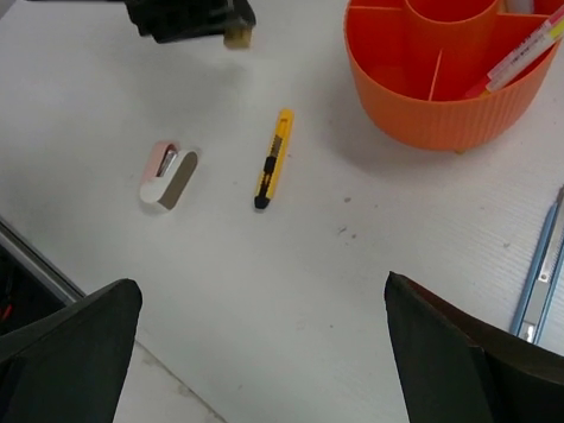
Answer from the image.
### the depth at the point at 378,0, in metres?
0.370

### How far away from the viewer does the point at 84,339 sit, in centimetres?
10.6

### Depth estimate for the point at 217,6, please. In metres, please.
0.331

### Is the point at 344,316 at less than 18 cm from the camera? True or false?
false

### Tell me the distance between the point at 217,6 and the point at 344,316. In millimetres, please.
249

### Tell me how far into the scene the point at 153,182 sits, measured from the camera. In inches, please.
17.0

